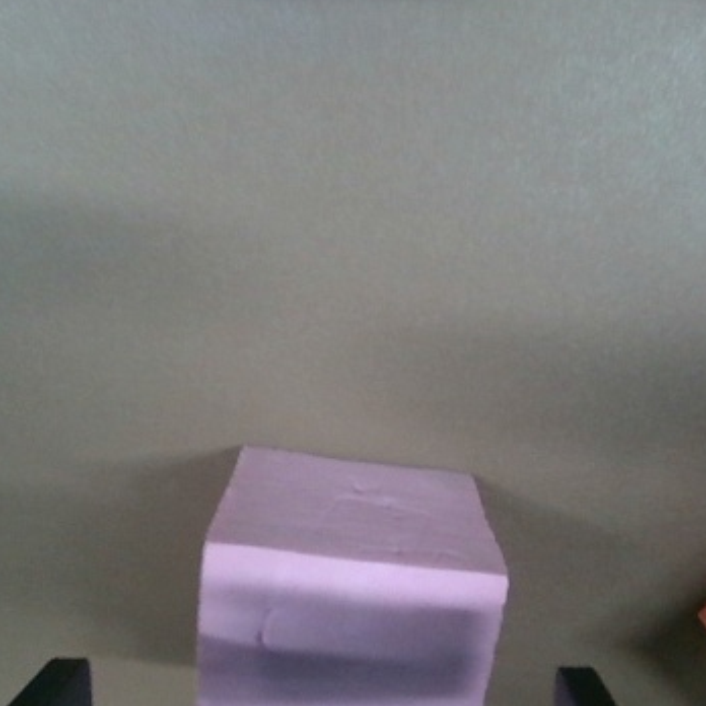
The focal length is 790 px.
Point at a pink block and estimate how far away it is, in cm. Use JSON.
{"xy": [349, 623], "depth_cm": 15.9}
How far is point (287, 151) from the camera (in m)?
0.189
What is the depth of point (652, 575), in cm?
22.5
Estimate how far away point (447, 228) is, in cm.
19.6
